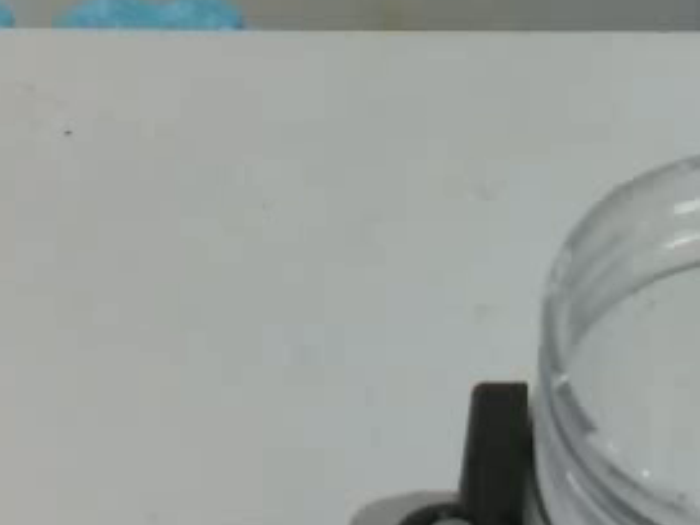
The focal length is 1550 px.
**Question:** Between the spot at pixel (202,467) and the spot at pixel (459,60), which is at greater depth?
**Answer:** The spot at pixel (459,60).

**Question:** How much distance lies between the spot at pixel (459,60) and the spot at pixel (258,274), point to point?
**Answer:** approx 19 cm

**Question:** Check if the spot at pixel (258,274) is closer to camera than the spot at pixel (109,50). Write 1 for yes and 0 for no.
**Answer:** 1

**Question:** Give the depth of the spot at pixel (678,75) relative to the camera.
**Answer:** Roughly 85 cm.

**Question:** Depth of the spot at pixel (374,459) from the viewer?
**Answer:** About 68 cm.

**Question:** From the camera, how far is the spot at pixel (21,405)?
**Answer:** The spot at pixel (21,405) sits about 73 cm away.

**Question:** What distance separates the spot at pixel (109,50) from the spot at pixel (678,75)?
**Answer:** Close to 33 cm.

